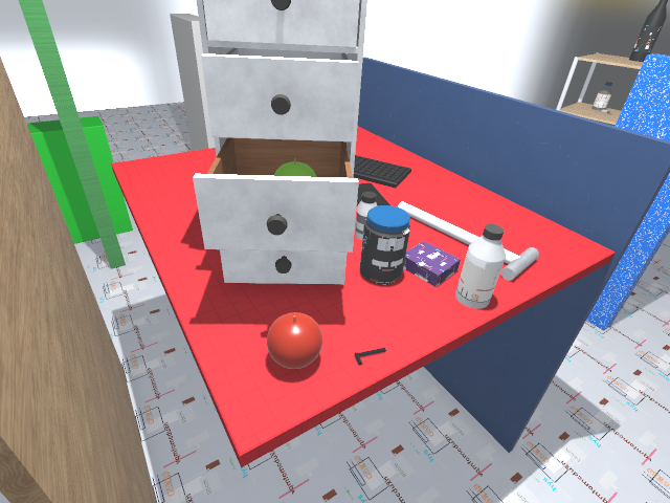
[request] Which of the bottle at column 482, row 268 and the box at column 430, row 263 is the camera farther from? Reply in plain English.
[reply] That's the box.
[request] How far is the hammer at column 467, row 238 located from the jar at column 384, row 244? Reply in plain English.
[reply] approx 26.3 cm
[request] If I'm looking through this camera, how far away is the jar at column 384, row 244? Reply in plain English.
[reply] 67.6 cm from the camera.
